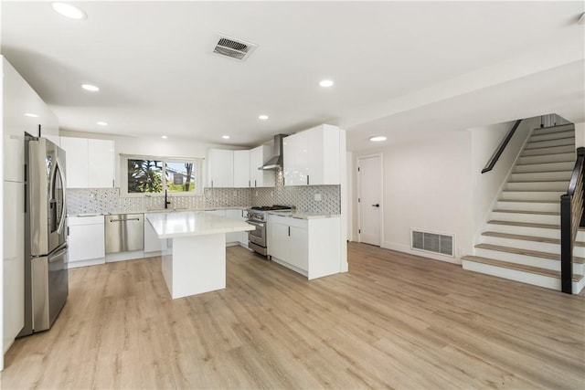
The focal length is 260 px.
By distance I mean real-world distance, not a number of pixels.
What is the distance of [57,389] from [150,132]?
4.33 m

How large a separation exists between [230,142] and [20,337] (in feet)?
15.2

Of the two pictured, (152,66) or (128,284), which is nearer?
(152,66)

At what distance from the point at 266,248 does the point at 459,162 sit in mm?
3774

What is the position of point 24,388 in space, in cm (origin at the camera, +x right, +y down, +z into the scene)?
(-177, 128, 173)

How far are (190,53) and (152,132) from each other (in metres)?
3.44

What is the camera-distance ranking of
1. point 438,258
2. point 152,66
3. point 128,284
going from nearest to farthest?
1. point 152,66
2. point 128,284
3. point 438,258

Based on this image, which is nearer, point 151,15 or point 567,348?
point 151,15

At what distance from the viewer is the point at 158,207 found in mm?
5715

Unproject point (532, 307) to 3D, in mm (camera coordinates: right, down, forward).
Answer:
(2609, 1223, 2861)

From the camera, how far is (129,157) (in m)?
5.55

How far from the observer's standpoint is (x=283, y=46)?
2084 mm

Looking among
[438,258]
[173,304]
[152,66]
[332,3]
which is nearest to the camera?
[332,3]

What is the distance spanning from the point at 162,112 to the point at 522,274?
553 cm

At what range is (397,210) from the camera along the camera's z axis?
5605 mm

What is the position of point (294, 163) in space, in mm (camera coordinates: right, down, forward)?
(39, -541, 4453)

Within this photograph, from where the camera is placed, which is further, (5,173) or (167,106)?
(167,106)

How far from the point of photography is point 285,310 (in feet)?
9.36

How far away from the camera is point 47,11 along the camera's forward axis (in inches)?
65.9

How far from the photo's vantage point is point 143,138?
554 cm

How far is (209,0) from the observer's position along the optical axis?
5.21ft

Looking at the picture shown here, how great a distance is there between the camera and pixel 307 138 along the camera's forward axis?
4164 mm

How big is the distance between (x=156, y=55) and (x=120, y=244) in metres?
3.95
